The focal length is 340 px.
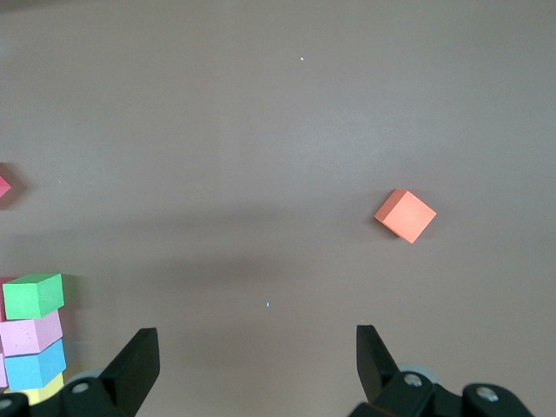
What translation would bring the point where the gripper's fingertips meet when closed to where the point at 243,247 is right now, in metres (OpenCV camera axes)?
(-0.054, 0.006, 0.434)

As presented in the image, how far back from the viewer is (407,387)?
10.0 centimetres

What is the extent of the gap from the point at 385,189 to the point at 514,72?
284 mm

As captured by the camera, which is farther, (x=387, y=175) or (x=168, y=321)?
(x=168, y=321)

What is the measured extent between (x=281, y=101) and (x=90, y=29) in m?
0.35

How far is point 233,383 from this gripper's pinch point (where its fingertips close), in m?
0.54

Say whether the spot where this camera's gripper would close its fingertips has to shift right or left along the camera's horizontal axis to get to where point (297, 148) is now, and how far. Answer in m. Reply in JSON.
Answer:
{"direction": "right", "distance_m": 0.041}

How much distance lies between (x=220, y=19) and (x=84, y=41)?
236 mm

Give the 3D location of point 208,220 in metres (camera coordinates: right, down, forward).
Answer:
(-0.127, 0.018, 0.595)

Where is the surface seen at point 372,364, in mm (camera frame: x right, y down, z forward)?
(34, 57, 124)

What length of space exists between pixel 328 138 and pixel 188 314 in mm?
403

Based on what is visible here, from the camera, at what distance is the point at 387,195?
0.58 metres

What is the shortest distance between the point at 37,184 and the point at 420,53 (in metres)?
0.70

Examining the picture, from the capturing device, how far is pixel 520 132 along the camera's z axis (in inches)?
22.07

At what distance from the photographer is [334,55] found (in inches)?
21.98

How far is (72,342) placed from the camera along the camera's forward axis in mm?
628

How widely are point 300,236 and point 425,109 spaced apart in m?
0.30

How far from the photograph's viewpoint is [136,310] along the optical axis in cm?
61.6

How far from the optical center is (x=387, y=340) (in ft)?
1.99

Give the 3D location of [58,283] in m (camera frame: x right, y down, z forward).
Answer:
(-0.405, 0.135, 0.609)

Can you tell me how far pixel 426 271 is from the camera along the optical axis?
1.941ft

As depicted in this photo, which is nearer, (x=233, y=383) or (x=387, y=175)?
(x=387, y=175)

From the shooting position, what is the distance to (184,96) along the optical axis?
57.3cm

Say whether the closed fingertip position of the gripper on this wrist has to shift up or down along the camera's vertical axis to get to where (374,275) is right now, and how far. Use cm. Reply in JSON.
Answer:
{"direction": "down", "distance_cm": 5.7}
